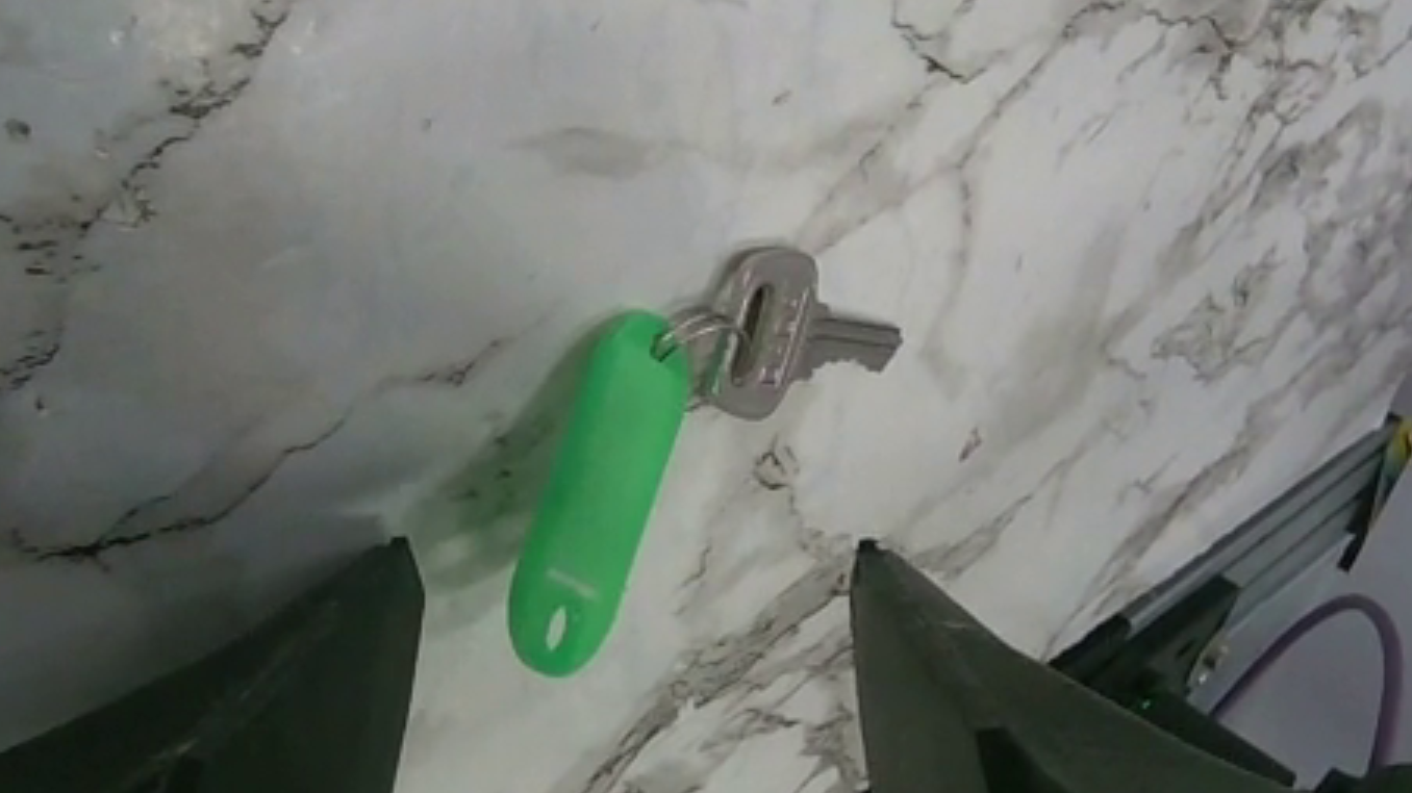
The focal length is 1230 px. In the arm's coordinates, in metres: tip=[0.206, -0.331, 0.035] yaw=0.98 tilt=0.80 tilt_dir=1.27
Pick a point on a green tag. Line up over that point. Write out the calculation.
Green tag: at (616, 448)
Spot straight below the gripper: (578, 538)
Gap right in the image ~ 0.010 m
Gap up in the image ~ 0.007 m
Image right, in the arm's axes = (cos(yaw), sin(yaw)) = (cos(0.98), sin(0.98)) = (0.557, 0.830)
Image up, in the arm's axes = (-sin(yaw), cos(yaw)) = (-0.830, 0.557)
Move = gap right * image right + gap up * image up = 0.010 * (0.557, 0.830) + 0.007 * (-0.830, 0.557) = (0.000, 0.012) m
Goal = tip + move = (0.206, -0.331) + (0.000, 0.012) = (0.206, -0.319) m
Length of the move = sqrt(0.000**2 + 0.012**2) = 0.012 m
Lined up to begin with (within 0.02 m)? 0.012 < 0.02, so yes
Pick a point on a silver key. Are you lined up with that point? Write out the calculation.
Silver key: at (788, 332)
Spot straight below the gripper: (578, 538)
Gap right in the image ~ 0.049 m
Gap up in the image ~ 0.005 m
Image right, in the arm's axes = (cos(yaw), sin(yaw)) = (cos(0.98), sin(0.98)) = (0.557, 0.830)
Image up, in the arm's axes = (-sin(yaw), cos(yaw)) = (-0.830, 0.557)
Move = gap right * image right + gap up * image up = 0.049 * (0.557, 0.830) + 0.005 * (-0.830, 0.557) = (0.023, 0.043) m
Goal = tip + move = (0.206, -0.331) + (0.023, 0.043) = (0.229, -0.288) m
Length of the move = sqrt(0.023**2 + 0.043**2) = 0.049 m
Lined up (within 0.02 m)? 0.049 >= 0.02, so no
